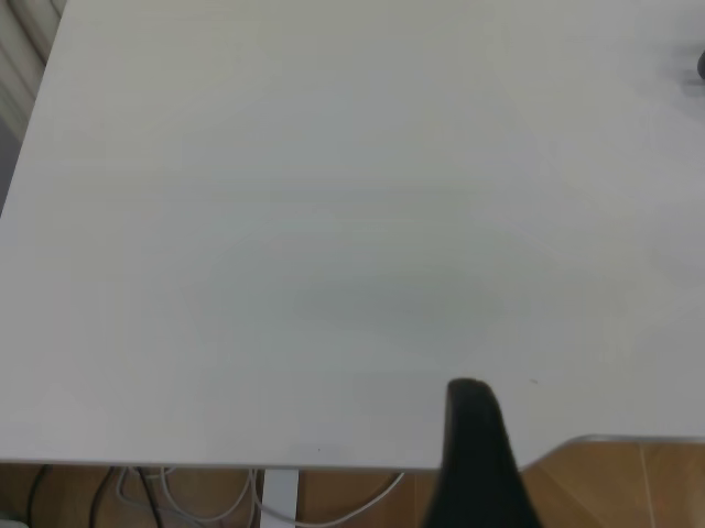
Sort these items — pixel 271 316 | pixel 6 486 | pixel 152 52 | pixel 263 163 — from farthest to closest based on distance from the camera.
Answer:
1. pixel 6 486
2. pixel 152 52
3. pixel 263 163
4. pixel 271 316

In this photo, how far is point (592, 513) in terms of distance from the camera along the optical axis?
148.6 cm

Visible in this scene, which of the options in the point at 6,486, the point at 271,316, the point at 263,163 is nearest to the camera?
the point at 271,316

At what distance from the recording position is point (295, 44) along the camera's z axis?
619mm

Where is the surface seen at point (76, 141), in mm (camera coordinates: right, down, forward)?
(-244, -113, 586)

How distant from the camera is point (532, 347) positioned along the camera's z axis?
1.604ft

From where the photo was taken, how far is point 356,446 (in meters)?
0.47

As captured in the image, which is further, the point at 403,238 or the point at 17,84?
the point at 17,84

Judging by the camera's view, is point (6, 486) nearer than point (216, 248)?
No

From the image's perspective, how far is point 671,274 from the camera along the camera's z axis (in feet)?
1.66

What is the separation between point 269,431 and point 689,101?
43.6 centimetres

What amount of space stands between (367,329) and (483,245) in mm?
113

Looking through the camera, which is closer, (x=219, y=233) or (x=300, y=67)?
(x=219, y=233)

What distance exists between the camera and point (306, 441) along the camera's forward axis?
0.47 metres

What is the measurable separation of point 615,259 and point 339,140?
241mm

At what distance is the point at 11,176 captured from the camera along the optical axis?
63.0cm

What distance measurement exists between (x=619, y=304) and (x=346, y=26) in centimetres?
34.6

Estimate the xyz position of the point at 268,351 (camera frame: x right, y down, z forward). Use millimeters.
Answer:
(-68, 59, 497)

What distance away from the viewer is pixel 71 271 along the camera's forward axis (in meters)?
0.53

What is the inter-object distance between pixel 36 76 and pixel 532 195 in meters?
0.50

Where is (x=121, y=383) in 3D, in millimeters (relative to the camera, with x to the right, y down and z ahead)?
(-173, 81, 493)

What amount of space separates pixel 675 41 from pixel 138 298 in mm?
506

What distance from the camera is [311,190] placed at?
55.4 centimetres
